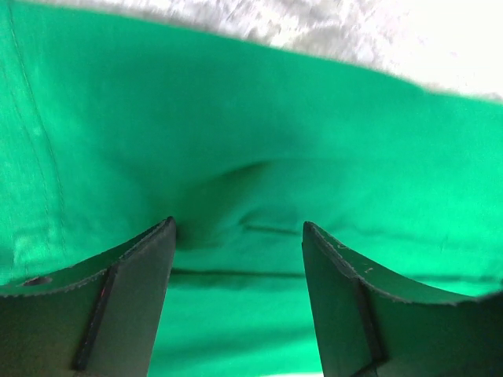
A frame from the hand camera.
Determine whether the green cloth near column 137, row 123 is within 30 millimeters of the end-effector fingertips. Nope
